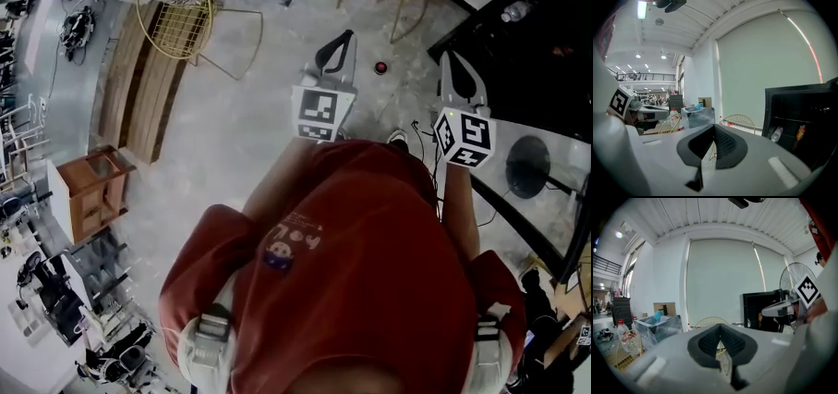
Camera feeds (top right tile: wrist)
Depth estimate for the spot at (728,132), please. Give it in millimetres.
Approximately 77 mm.

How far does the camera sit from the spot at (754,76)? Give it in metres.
Approximately 0.755 m.

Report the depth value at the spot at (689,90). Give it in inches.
Approximately 83.7 in.

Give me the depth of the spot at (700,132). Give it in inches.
Approximately 3.1 in.

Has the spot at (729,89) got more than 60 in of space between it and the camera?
No.

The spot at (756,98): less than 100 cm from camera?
Yes.

